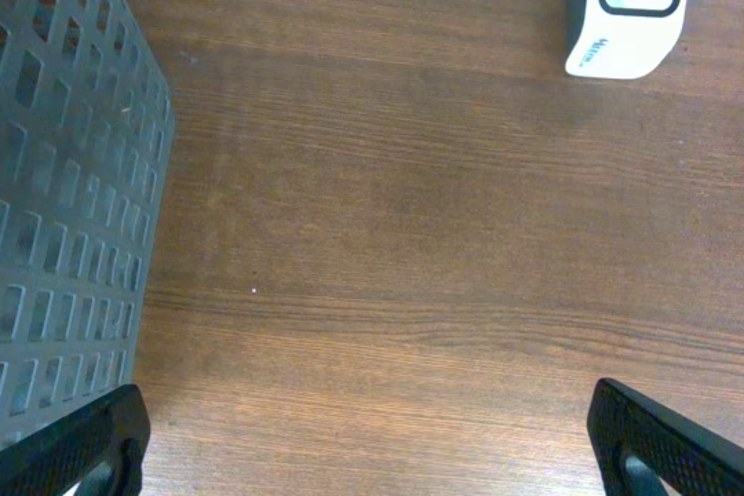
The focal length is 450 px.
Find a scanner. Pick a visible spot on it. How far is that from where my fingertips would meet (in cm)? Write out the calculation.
Where the fingertips would meet: pixel (367, 407), depth ≈ 9.5 cm
Scanner: pixel (624, 35), depth ≈ 40.5 cm
Ahead = object depth - fingertip depth = 40.5 - 9.5 = 31.0 cm
Right of the fingertips ≈ 23.2 cm
Down from the fingertips ≈ -23.0 cm
Straight-line distance = sqrt(ahead^2 + right^2 + down^2) = sqrt(31.0^2 + 23.2^2 + (-23.0)^2) = 45.0 cm
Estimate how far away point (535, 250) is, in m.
0.42
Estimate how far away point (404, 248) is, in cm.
41.8
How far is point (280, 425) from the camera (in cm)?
38.5
